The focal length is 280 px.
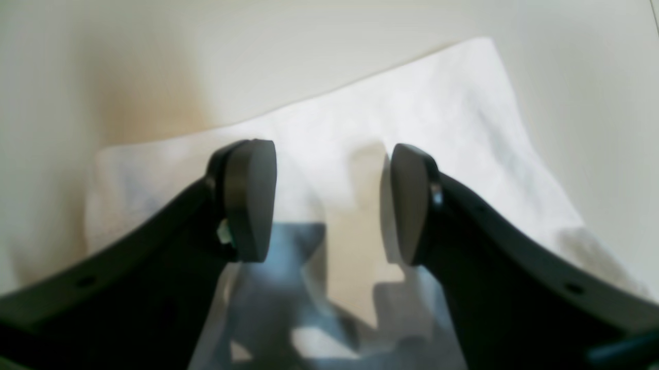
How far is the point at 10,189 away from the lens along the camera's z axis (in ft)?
0.389

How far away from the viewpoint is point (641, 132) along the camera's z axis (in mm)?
137

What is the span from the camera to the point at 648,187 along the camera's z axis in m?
0.132

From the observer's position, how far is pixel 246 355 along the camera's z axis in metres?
0.115

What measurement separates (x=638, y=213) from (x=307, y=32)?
0.179 meters

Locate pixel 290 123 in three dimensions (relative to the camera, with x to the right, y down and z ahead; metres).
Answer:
(-0.018, -0.029, 0.131)

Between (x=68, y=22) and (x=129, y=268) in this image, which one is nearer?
(x=129, y=268)

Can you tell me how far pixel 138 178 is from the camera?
12.5cm

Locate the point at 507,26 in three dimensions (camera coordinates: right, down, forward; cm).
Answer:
(9.2, -8.2, 14.5)

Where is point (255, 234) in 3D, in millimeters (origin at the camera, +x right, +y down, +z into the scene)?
(-23, 15, 88)

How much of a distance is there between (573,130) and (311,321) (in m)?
0.153

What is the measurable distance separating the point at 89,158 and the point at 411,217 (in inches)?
5.46

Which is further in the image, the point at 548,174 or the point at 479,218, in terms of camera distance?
the point at 548,174

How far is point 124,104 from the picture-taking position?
129mm

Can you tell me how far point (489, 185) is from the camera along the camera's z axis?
132 mm

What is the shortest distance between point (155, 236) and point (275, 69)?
0.322 feet

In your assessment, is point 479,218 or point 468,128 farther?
point 468,128

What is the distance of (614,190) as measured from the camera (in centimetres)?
13.1

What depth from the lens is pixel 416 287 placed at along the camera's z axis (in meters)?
0.123

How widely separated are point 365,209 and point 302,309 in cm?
5.1

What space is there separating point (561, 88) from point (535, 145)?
36 millimetres
